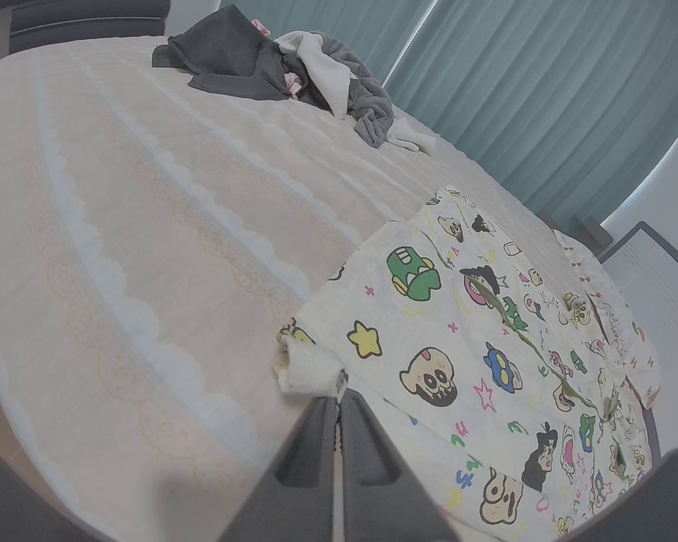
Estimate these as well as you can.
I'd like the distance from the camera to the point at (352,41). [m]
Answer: 1.152 m
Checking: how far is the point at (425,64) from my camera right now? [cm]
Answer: 109.8 cm
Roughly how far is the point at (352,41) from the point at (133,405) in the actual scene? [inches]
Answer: 72.1 in
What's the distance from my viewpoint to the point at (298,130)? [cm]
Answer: 29.8 cm
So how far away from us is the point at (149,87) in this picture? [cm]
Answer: 21.7 cm
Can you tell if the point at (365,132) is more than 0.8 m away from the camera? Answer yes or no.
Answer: No
